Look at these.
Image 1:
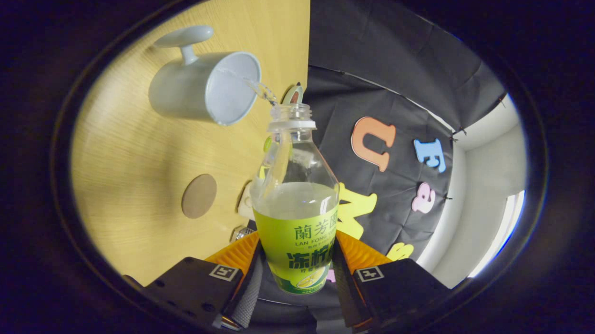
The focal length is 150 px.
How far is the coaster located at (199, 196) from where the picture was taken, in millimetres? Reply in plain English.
It's roughly 284 mm from the lens.

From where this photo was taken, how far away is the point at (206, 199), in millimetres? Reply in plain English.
Maybe 322 mm.

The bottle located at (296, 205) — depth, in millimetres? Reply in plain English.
Approximately 86 mm.

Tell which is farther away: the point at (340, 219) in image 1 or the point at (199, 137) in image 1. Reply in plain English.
It's the point at (340, 219) in image 1.

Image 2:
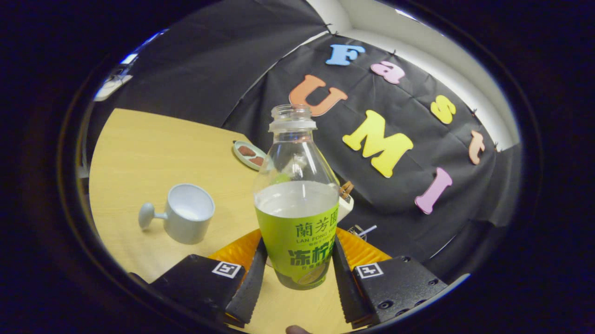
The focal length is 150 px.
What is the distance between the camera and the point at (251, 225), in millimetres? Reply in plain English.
Its depth is about 344 mm.

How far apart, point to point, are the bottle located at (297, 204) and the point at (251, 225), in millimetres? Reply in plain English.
~315 mm

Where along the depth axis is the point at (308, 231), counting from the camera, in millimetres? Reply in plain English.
That's 91 mm.

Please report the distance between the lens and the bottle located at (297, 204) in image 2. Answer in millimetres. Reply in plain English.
Maybe 89 mm.

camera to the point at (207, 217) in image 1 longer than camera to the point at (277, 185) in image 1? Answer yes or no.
Yes

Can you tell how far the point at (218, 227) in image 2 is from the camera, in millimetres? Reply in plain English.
I'd estimate 261 mm.

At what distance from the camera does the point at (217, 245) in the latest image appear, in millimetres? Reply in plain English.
Depth: 216 mm.

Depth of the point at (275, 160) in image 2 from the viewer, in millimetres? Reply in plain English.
99 mm.

